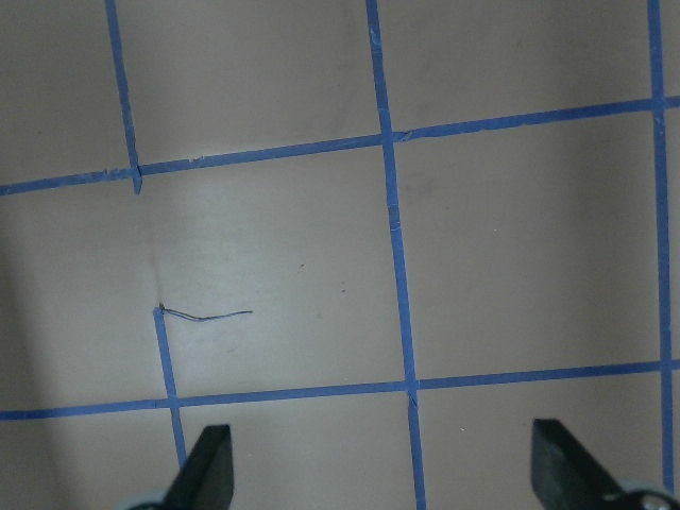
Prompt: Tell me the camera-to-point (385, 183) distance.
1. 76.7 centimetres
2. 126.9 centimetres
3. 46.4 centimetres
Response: 3

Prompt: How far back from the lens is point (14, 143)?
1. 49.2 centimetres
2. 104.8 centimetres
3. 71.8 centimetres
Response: 1

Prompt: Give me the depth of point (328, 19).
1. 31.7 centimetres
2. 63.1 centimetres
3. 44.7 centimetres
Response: 3

